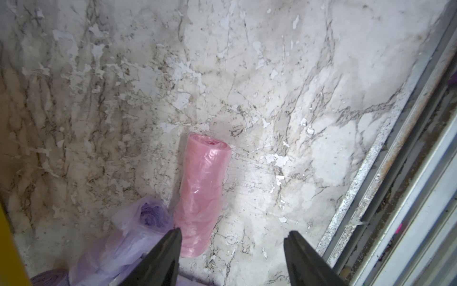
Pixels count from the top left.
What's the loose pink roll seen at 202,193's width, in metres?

0.036 m

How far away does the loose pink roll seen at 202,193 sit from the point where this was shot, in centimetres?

12.7 cm

